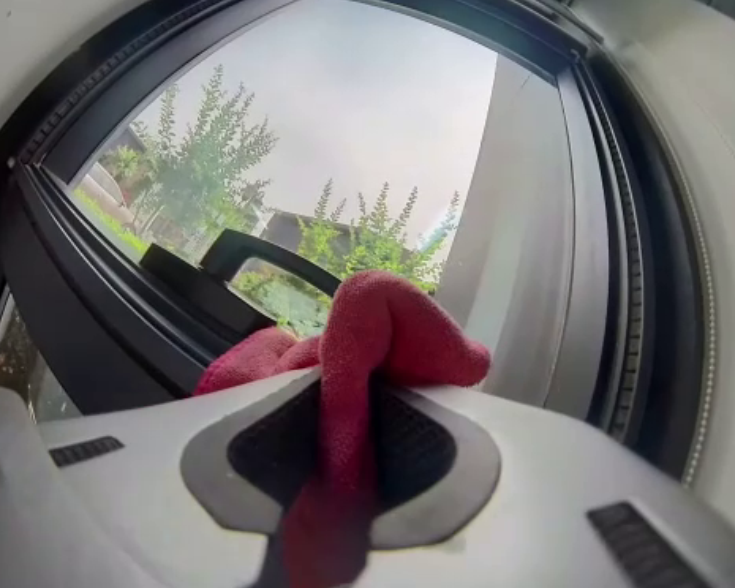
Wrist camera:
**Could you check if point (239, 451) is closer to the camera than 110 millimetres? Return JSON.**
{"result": true}

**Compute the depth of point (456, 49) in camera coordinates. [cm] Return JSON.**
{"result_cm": 162.4}

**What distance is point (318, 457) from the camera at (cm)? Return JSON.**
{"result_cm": 9.4}

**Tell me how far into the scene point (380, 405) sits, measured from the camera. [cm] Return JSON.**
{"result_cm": 9.7}

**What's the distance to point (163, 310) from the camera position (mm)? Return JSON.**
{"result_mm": 113}

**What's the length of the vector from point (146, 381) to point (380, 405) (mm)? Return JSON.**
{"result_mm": 121}

